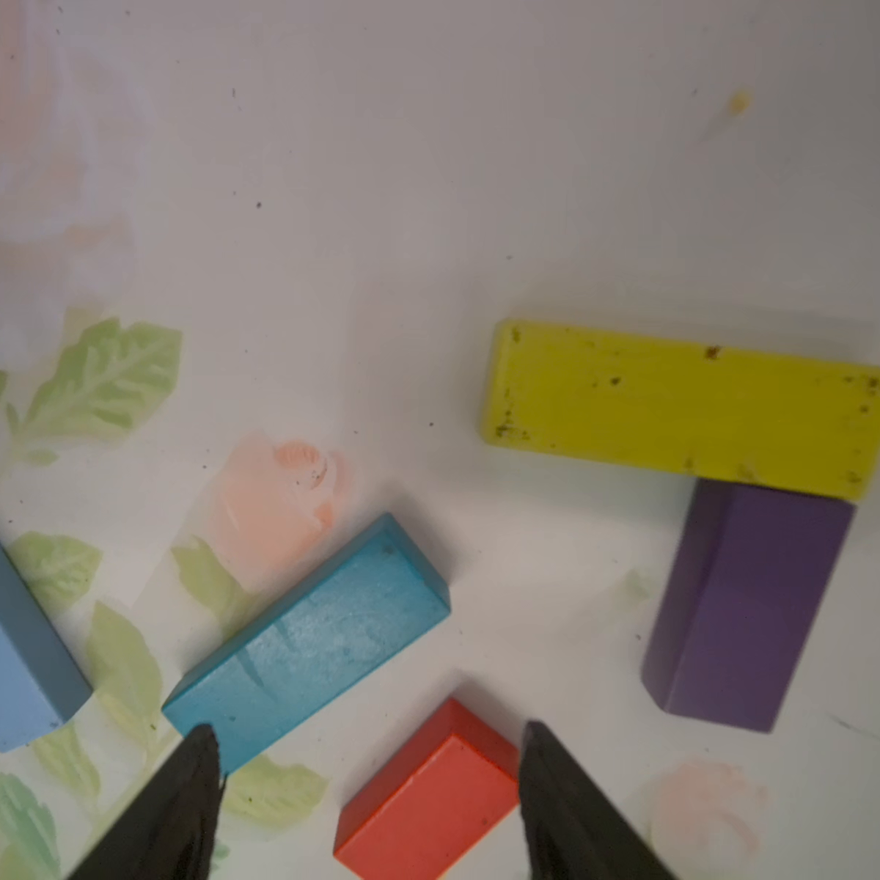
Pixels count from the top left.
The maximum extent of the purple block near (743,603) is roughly 6.1 cm.
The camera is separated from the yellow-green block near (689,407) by 11.7 cm.
